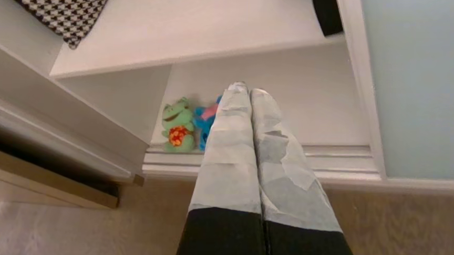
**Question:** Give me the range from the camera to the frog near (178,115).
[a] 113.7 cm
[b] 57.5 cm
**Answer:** a

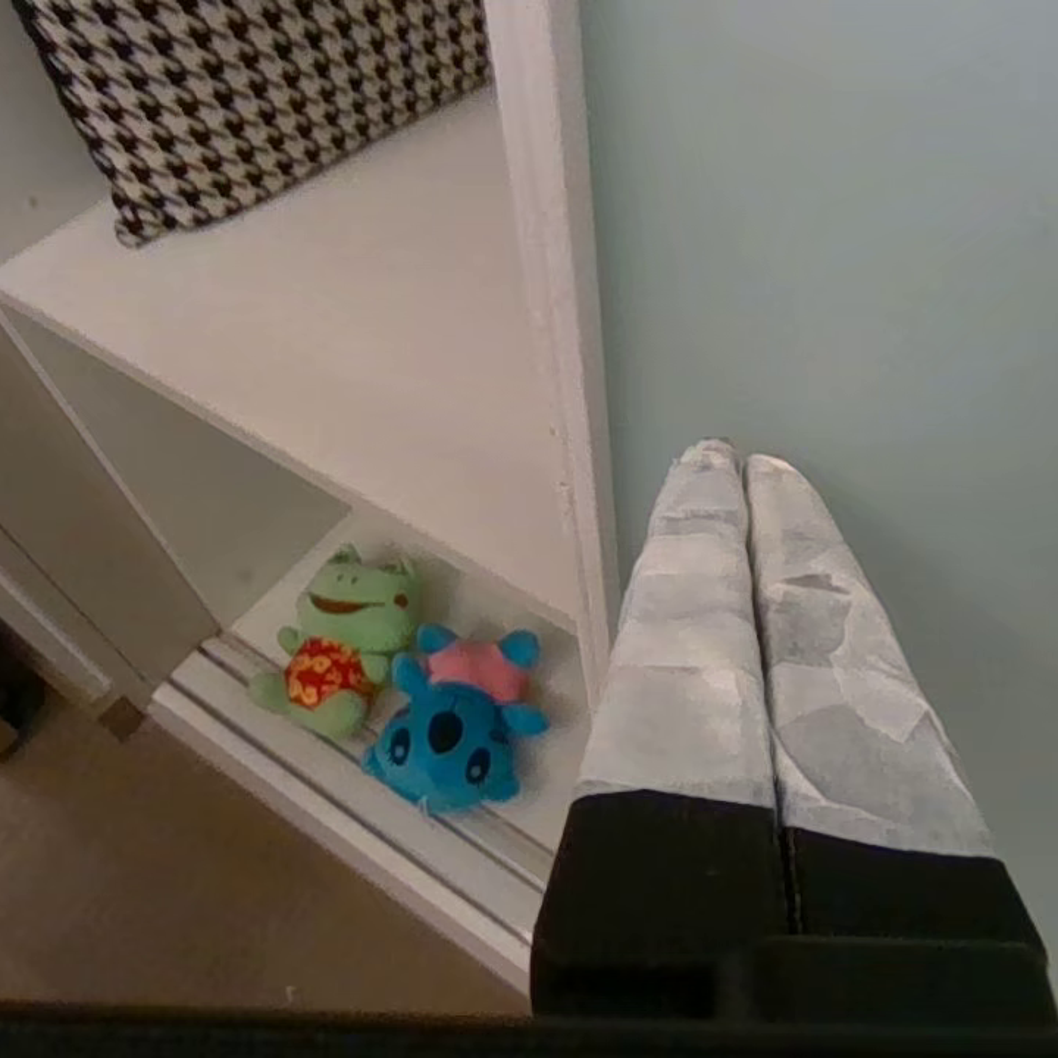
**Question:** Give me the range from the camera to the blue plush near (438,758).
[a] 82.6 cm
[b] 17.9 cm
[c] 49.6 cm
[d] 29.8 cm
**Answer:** a

